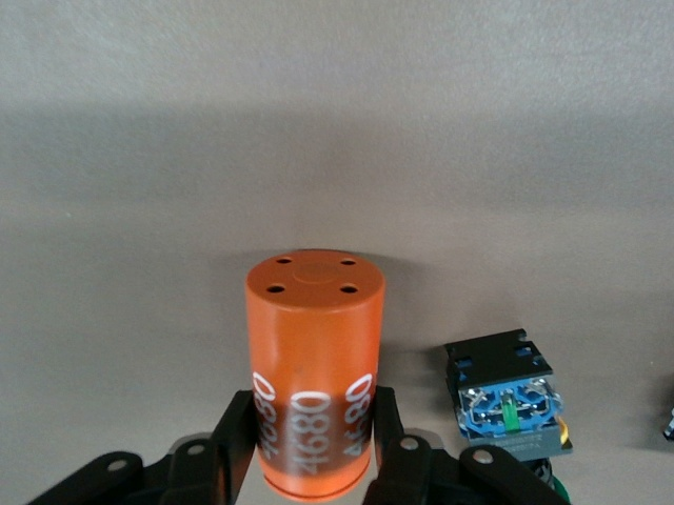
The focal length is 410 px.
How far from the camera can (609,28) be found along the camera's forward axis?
4.70 inches

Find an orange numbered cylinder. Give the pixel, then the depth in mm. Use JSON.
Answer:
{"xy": [313, 374], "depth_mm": 123}

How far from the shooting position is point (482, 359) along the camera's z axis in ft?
0.500

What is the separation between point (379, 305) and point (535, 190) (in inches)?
2.63

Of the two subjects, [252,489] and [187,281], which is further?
[252,489]

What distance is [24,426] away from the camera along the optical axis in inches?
7.61

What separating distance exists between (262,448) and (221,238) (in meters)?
0.078

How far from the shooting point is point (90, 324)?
0.169 m

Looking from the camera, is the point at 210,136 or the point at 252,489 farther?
the point at 252,489

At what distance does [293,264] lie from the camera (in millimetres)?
140

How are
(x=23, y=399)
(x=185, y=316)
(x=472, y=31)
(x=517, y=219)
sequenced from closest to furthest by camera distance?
1. (x=472, y=31)
2. (x=517, y=219)
3. (x=185, y=316)
4. (x=23, y=399)

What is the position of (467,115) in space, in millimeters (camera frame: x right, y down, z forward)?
(41, -46, 131)

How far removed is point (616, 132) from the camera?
0.130 metres

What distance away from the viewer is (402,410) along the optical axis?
0.179 meters

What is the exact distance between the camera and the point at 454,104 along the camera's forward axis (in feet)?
0.425

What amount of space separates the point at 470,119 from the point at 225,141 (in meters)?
0.081

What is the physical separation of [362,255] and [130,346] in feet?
0.351

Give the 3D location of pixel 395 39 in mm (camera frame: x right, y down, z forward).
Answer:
(17, -66, 123)
